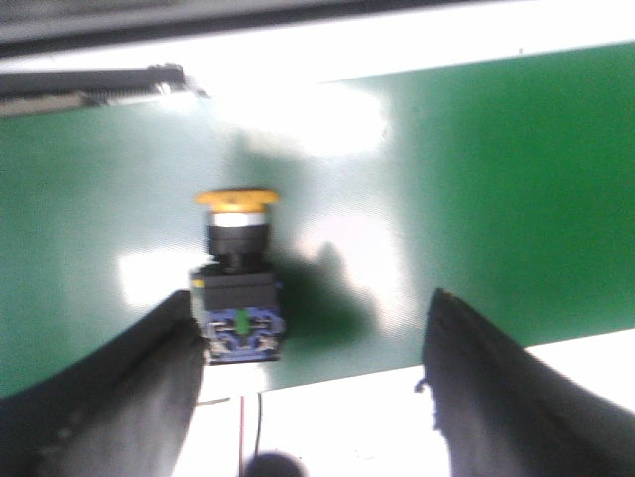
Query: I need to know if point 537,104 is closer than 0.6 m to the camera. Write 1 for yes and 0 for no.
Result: 1
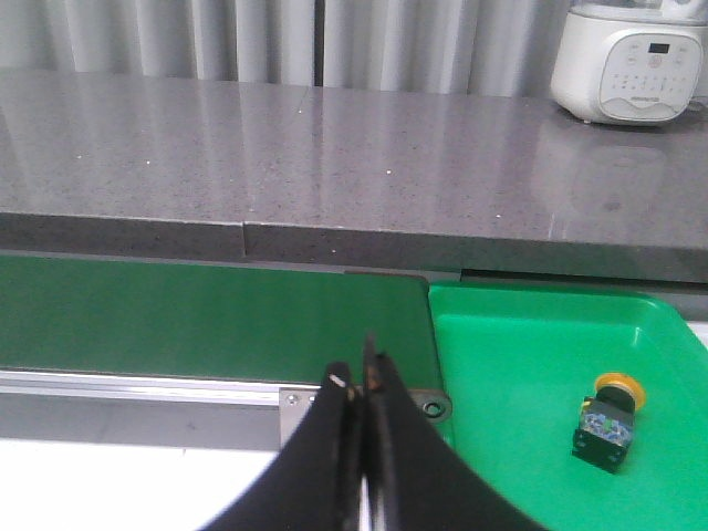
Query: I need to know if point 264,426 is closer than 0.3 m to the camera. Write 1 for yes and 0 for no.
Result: 0
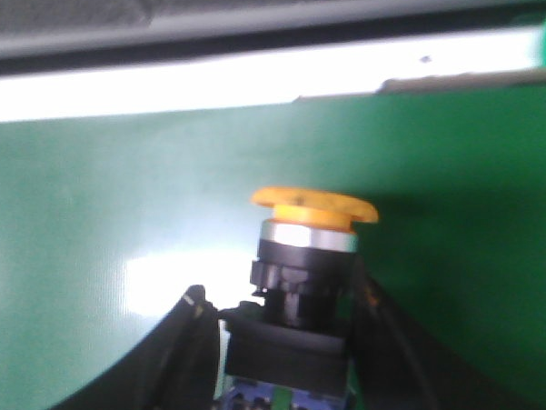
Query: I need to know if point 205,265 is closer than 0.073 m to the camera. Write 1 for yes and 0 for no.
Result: 0
